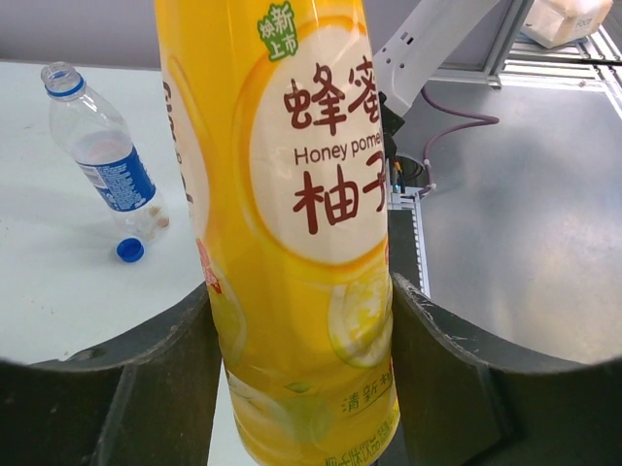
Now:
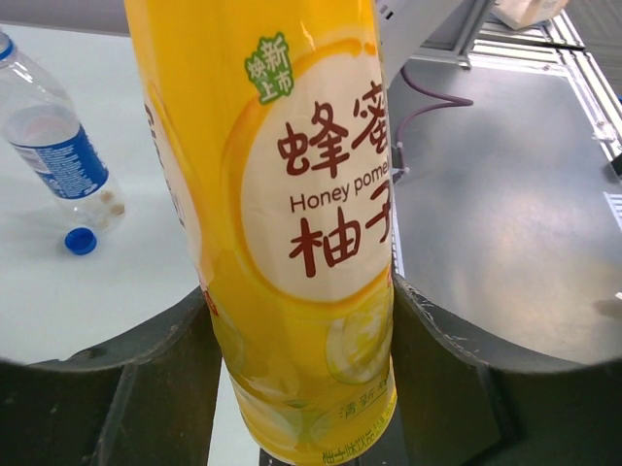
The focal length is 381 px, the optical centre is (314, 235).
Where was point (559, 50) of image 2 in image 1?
[597, 66]
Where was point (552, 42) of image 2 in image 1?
[589, 58]
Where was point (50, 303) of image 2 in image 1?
[102, 304]
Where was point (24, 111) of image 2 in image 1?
[89, 135]
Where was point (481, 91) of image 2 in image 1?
[513, 109]
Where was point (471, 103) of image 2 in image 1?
[502, 121]
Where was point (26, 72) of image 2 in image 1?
[92, 103]
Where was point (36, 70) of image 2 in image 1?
[100, 101]
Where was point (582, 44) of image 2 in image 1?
[621, 58]
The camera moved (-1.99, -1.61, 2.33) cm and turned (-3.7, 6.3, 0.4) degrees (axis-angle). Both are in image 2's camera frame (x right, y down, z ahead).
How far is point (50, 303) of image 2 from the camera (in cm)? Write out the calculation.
Same point in image 1: (102, 304)
Lens distortion: small
Corrected for the turn = (102, 304) rotated by (3.7, -6.3, -0.4) degrees = (46, 285)
Disparity in y = 285 - 303 = -18 px
Pixels from centre = 285 - 235 = 50 px
Depth = (focal length * move down - pixels from centre * move ahead) / disparity = (381 * (-1.61) - 50 * 2.33) / (-18) = (-613.41 - 116.5) / (-18) = -729.91 / (-18) = 40.6 cm
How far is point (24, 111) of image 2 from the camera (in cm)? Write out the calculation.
Same point in image 1: (89, 135)
Lens distortion: small
Corrected for the turn = (89, 135) rotated by (3.7, -6.3, -0.4) degrees = (22, 101)
Disparity in y = 101 - 111 = -10 px
Pixels from centre = 101 - 235 = -134 px
Depth = (focal length * move down - pixels from centre * move ahead) / disparity = (381 * (-1.61) - (-134) * 2.33) / (-10) = (-613.41 - (-312.22)) / (-10) = -301.19 / (-10) = 30.1 cm
